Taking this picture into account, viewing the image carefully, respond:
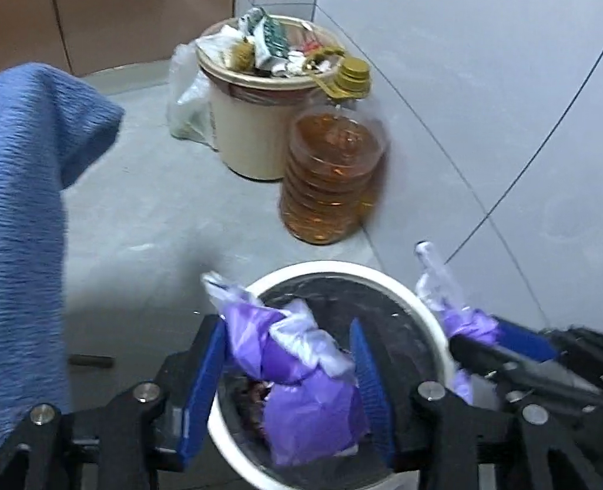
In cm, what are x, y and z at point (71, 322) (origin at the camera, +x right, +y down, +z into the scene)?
(-41.4, 14.5, 54.7)

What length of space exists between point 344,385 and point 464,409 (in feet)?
0.159

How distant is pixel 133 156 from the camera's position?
2.486 ft

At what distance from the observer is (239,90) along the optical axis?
0.537 metres

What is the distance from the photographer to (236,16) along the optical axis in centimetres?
77.0

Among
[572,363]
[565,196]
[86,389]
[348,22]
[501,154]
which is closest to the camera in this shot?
[572,363]

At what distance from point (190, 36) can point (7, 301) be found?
893mm

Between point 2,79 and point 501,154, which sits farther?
point 501,154

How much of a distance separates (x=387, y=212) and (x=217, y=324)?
55.6 cm

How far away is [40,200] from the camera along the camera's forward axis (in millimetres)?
182

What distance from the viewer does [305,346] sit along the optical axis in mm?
113

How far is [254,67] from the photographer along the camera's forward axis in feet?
1.940

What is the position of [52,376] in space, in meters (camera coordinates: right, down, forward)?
(-0.128, 0.070, 0.146)

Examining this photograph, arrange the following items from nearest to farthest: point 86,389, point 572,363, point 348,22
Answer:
point 572,363, point 86,389, point 348,22

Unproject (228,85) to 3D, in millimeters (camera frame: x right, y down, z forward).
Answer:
(-117, -258, 537)

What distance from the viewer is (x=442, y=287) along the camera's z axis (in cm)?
22.3

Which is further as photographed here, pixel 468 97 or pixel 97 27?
pixel 97 27

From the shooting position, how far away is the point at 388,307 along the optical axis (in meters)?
0.387

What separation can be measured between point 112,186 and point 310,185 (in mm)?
450

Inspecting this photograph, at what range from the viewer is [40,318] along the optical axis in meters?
0.152

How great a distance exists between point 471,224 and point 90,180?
760 mm

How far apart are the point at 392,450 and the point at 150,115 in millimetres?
950
